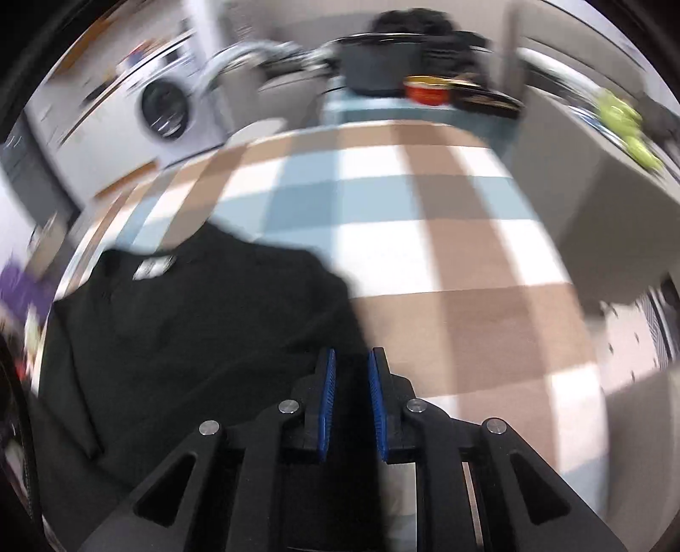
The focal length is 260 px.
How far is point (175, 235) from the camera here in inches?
9.87

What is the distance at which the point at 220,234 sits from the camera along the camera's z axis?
21.3 cm

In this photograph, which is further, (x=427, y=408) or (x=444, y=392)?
(x=444, y=392)

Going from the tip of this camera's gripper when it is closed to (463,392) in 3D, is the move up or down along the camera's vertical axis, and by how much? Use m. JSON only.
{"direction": "down", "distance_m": 0.025}

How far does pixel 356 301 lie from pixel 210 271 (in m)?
0.119

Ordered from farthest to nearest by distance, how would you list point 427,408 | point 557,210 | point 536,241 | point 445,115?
point 445,115
point 557,210
point 536,241
point 427,408

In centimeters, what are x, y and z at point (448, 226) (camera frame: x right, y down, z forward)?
(8.4, -5.7, 20.9)

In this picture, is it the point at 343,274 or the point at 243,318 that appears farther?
the point at 343,274

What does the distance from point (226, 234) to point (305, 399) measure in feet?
0.604

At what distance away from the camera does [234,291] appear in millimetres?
174

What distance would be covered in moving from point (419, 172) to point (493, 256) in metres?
0.127

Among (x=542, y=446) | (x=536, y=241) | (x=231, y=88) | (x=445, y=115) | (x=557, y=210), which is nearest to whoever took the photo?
(x=542, y=446)

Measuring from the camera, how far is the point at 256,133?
104.6 cm

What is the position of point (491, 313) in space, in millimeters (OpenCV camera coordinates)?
(99, 14, 165)

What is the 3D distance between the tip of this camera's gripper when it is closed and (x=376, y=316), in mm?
53

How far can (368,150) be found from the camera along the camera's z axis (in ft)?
0.939

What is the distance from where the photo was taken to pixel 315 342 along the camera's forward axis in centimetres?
13.8

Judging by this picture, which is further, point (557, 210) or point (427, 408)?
point (557, 210)

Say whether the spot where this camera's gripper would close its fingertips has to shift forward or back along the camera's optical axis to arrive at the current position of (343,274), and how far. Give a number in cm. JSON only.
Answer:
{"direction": "forward", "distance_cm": 6.6}

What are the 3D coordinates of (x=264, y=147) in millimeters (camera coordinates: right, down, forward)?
(-128, -216, 328)

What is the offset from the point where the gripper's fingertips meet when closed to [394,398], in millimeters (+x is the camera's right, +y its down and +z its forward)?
(14, 0, -45)

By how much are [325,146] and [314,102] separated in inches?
47.14

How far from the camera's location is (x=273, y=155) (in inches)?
12.16

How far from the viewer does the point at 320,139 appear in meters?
0.317

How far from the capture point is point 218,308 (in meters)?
0.166

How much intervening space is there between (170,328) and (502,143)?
3.086 ft

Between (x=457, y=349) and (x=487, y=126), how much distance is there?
793 millimetres
